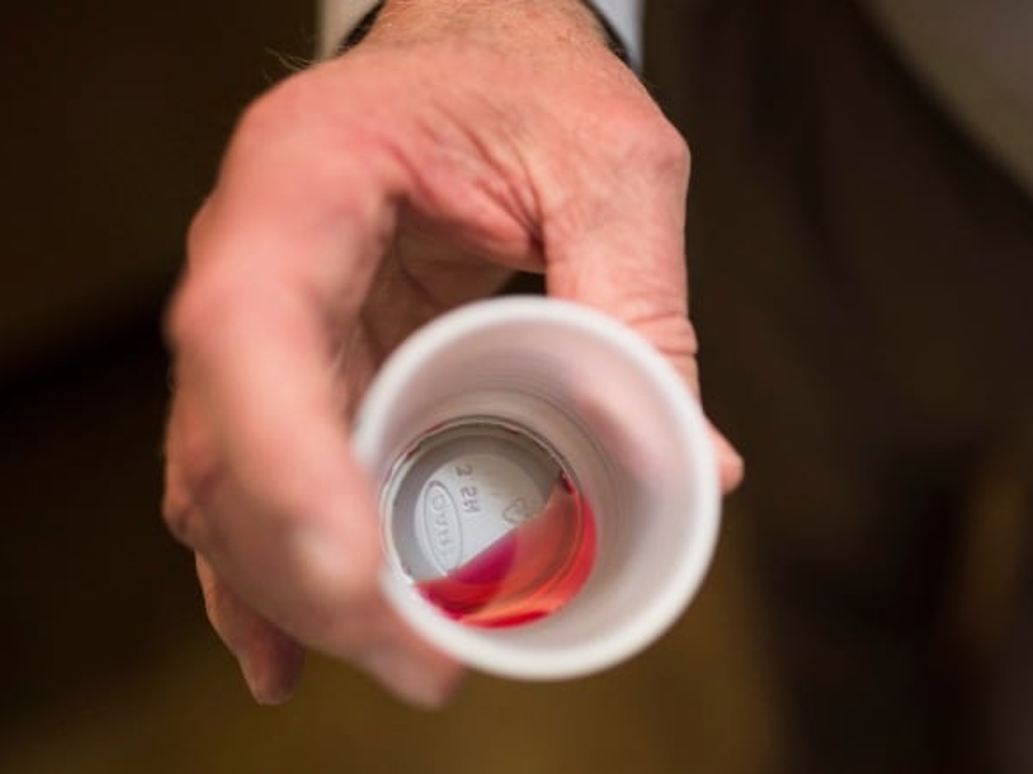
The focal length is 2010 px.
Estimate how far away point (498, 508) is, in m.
0.387
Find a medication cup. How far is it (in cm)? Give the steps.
Position in the image: (537, 488)
Opposite edges: (467, 308), (611, 665)
Apparent span = √((611 − 467)² + (665 − 308)²) = 385 px
True span ≈ 6.9 cm
Distance from the camera = focal length × true span / apparent span = 2010 × 6.9 / 385 = 36.0 cm
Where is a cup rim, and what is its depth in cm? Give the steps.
Position in the image: (693, 520)
Opposite edges: (502, 297), (601, 668)
Apparent span = √((601 − 502)² + (668 − 297)²) = 384 px
True span ≈ 6.3 cm
Distance from the camera = focal length × true span / apparent span = 2010 × 6.3 / 384 = 33.0 cm
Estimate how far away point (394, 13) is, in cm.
40.5
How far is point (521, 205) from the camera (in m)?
0.373
